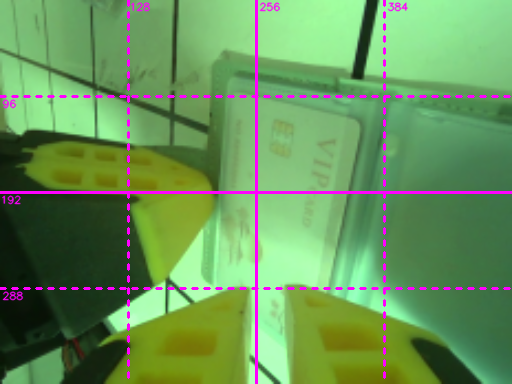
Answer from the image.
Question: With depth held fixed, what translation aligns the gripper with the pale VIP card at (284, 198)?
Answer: 0.6cm right / 1.0cm up

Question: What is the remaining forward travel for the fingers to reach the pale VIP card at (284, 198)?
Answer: around 3.9cm

